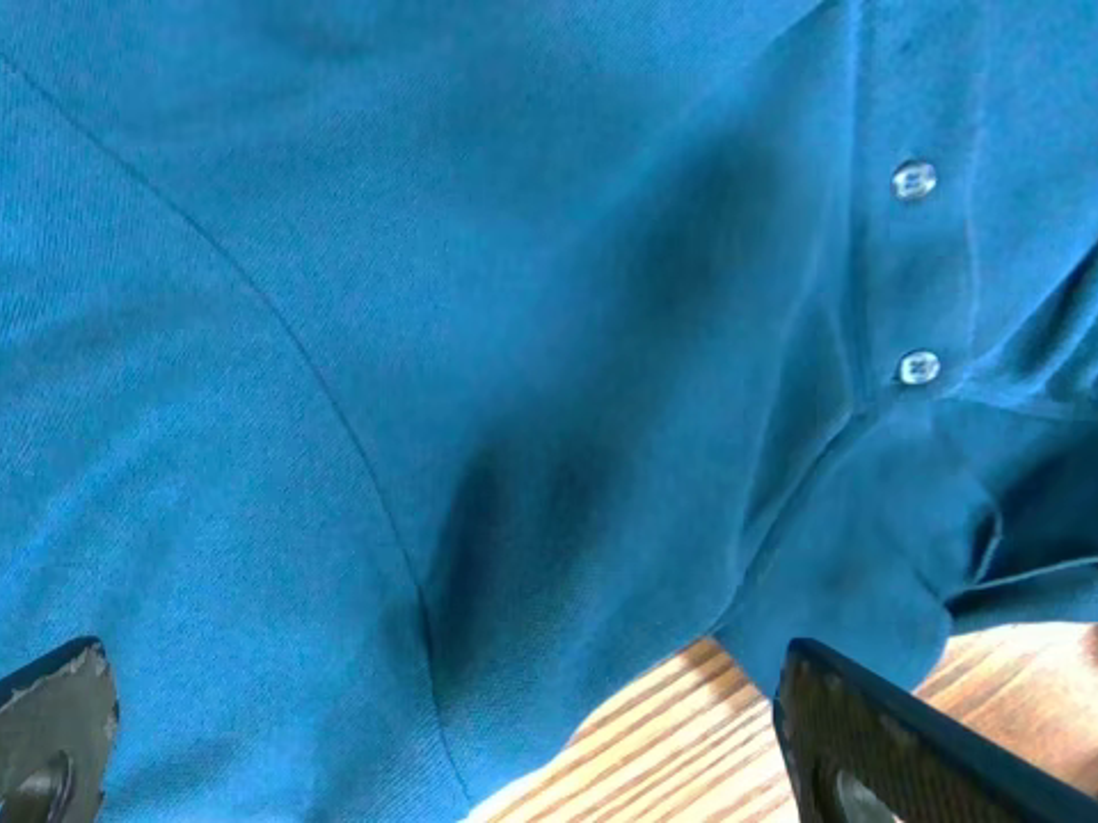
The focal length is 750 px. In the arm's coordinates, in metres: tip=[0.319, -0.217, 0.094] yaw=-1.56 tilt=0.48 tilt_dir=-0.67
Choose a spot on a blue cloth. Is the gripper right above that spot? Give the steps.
Blue cloth: at (316, 339)
Spot straight below the gripper: (322, 507)
Error right in the image ≈ -0.001 m
Error up in the image ≈ 0.043 m
Image right, in the arm's axes = (cos(yaw), sin(yaw)) = (cos(-1.56), sin(-1.56)) = (0.011, -1.000)
Image up, in the arm's axes = (-sin(yaw), cos(yaw)) = (1.000, 0.011)
Move = error right * image right + error up * image up = -0.001 * (0.011, -1.000) + 0.043 * (1.000, 0.011) = (0.043, 0.001) m
New position = tip + move = (0.319, -0.217) + (0.043, 0.001) = (0.362, -0.216) m
Length of the move = sqrt(0.043^2 + 0.001^2) = 0.043 m
Lined up (within 0.02 m)? 0.043 >= 0.02, so no
